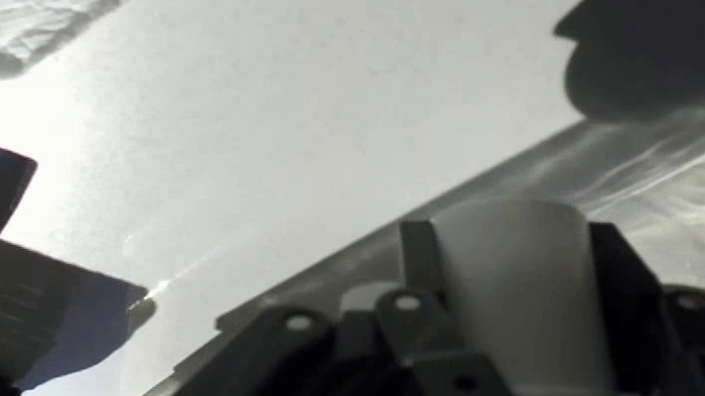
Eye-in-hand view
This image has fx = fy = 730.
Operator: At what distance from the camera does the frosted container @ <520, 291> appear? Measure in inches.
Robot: 5.3 inches
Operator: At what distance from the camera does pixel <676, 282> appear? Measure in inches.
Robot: 9.0 inches
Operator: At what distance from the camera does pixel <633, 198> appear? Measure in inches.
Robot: 7.5 inches
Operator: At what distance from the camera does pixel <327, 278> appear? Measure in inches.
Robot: 10.0 inches
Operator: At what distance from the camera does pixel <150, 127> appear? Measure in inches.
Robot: 7.4 inches
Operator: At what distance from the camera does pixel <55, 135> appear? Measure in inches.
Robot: 7.7 inches
